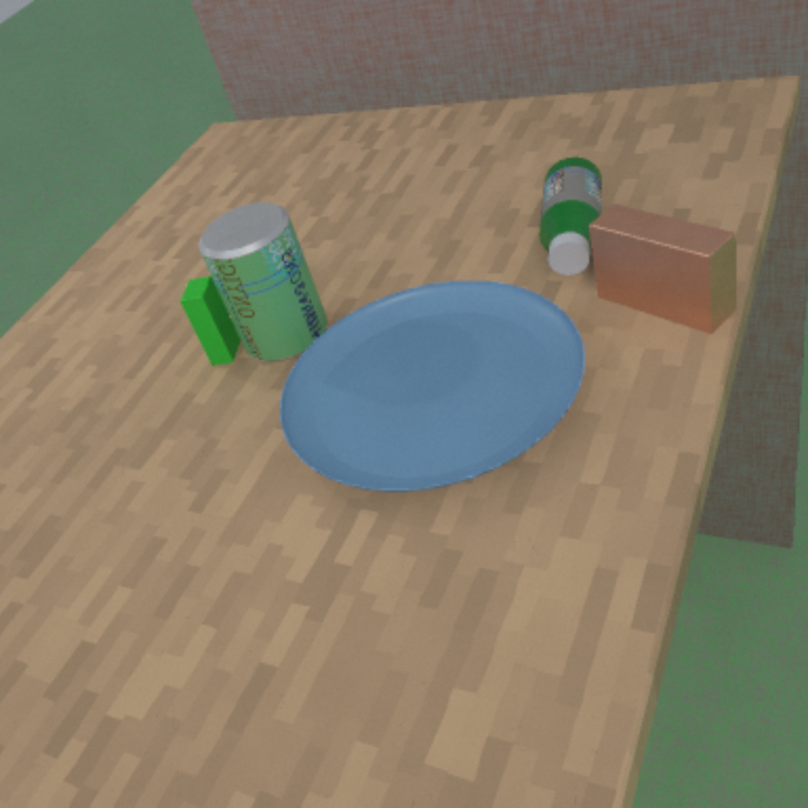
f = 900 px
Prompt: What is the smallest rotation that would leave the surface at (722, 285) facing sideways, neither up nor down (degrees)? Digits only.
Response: 0

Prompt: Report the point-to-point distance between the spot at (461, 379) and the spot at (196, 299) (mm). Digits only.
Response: 221

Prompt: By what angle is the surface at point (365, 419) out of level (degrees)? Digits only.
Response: 0

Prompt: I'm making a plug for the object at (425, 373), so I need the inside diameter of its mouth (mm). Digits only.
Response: 217

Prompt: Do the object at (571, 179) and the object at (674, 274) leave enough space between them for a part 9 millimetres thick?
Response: Yes

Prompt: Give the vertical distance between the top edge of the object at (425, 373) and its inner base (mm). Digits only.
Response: 14

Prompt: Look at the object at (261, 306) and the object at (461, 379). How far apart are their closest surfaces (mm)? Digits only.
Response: 13

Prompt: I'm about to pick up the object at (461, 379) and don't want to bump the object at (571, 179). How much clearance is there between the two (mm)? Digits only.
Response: 30

